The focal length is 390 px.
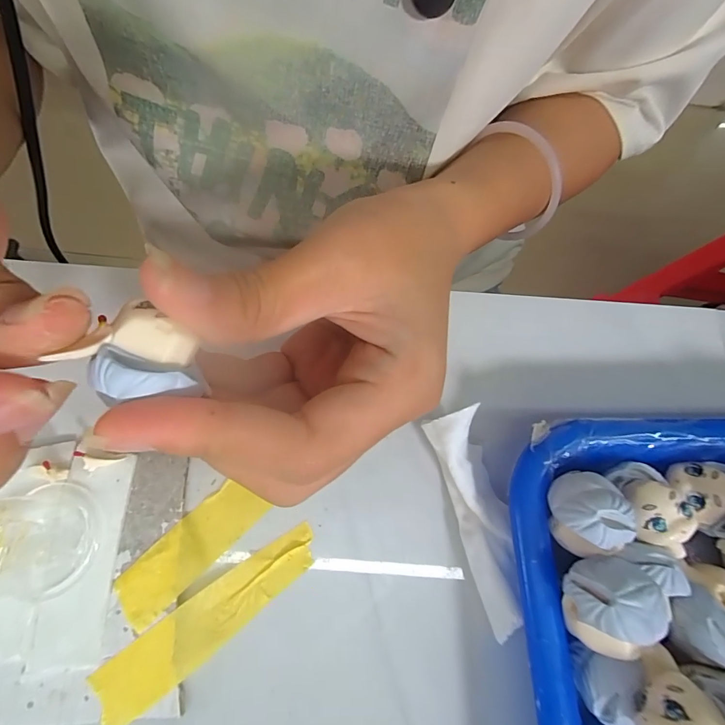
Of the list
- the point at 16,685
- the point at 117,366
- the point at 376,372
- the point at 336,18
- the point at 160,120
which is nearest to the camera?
the point at 117,366

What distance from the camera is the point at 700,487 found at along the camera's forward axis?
4.94 inches

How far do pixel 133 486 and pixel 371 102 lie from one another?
197 millimetres

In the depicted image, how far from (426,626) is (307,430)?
98mm

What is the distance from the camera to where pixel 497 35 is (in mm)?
151

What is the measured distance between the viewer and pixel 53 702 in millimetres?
126

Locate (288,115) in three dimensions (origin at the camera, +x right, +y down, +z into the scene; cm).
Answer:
(-3.8, -12.6, 19.7)

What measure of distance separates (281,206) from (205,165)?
46 millimetres

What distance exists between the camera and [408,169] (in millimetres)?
191

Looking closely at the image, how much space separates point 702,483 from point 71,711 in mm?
217

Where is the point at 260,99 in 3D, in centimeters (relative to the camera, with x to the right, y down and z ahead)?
(-5.0, -12.9, 19.0)

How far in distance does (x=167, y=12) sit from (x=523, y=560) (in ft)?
0.818

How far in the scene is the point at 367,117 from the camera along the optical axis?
0.191 meters

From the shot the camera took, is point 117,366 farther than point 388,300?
No

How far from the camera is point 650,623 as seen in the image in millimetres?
97

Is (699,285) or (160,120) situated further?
(699,285)

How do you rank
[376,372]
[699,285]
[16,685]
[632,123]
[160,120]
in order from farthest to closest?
[699,285], [632,123], [160,120], [16,685], [376,372]

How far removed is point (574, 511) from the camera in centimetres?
11.5

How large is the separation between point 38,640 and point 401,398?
14.6cm

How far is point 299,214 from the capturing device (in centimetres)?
23.0

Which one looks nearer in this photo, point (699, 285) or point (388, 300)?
point (388, 300)

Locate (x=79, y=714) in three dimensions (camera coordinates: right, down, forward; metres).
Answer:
(-0.092, 0.114, 0.126)

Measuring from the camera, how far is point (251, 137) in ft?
0.688
